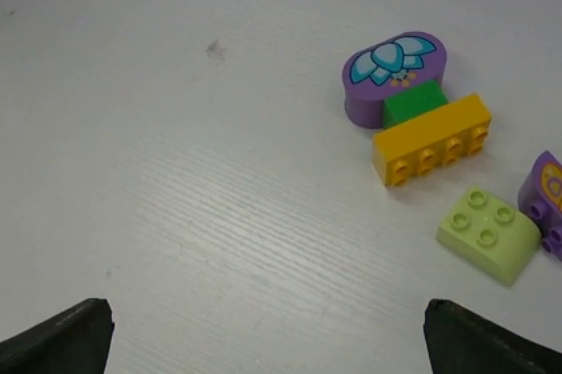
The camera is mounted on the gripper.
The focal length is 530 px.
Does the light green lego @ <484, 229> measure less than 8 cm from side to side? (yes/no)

yes

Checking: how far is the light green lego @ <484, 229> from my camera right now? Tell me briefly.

27.3 cm or so.

